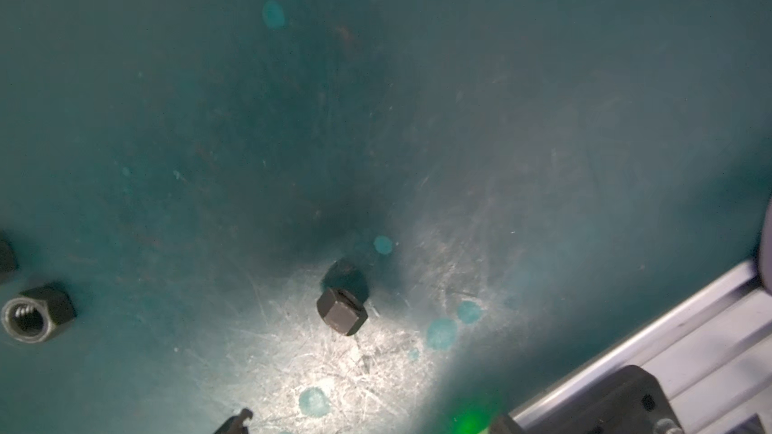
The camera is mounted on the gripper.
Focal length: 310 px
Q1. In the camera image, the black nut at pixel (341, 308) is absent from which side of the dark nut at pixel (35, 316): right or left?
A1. Left.

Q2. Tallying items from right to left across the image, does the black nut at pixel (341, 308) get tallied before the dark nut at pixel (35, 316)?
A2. Yes.

